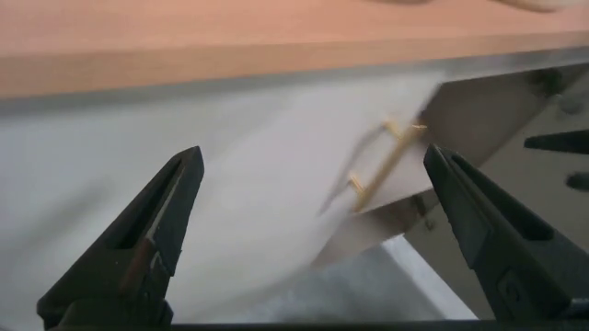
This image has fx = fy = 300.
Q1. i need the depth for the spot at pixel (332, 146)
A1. About 26.6 cm

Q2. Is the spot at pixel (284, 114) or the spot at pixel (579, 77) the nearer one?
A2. The spot at pixel (284, 114)

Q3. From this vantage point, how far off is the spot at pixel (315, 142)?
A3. About 24.8 cm

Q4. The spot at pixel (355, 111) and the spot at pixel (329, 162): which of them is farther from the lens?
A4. The spot at pixel (329, 162)

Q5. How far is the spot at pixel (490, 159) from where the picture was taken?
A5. About 60.1 cm

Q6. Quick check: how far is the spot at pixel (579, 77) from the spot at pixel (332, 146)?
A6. About 46.5 cm

